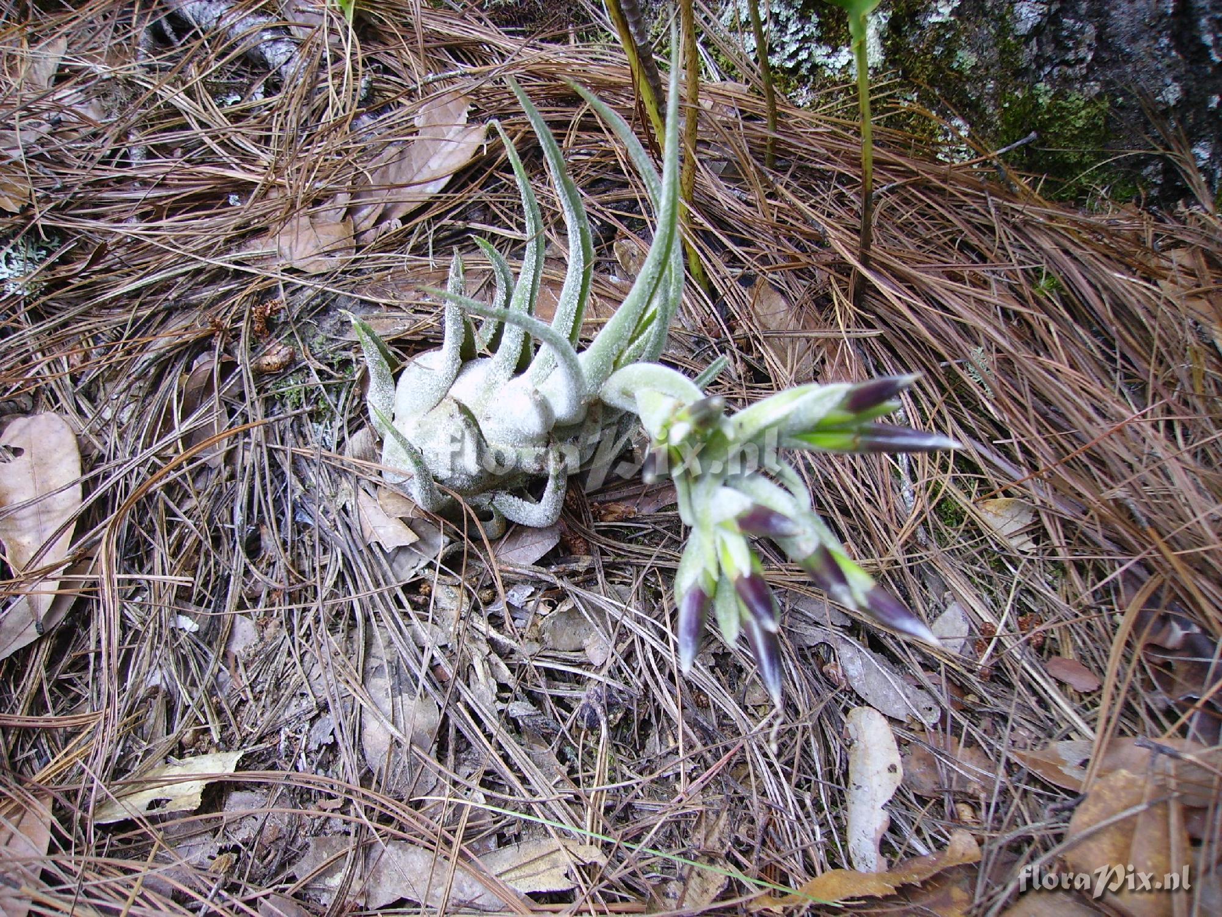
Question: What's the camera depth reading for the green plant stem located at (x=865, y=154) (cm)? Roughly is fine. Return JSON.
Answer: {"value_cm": 33}

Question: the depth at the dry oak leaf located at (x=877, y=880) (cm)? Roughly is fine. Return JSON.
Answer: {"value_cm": 28}

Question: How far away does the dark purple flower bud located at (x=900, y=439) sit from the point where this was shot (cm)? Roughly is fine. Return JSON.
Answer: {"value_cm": 23}

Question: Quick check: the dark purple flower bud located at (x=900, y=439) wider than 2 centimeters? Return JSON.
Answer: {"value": false}

